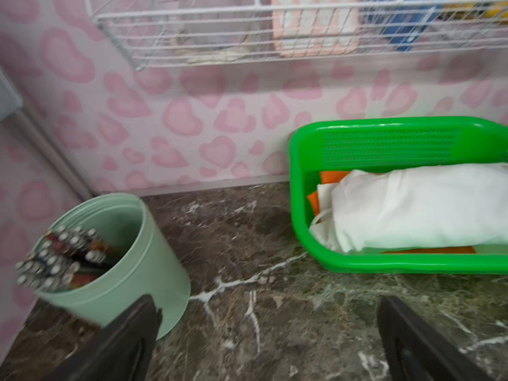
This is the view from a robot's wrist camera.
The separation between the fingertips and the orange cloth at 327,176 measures 37 cm.
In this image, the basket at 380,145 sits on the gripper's right.
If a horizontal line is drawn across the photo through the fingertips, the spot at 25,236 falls above it.
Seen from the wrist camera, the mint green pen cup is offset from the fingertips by 13 cm left.
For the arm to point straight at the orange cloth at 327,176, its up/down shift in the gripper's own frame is 12 cm down.
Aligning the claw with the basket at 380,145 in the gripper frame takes 21 cm right and 6 cm down.
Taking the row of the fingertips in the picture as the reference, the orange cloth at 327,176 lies above it.
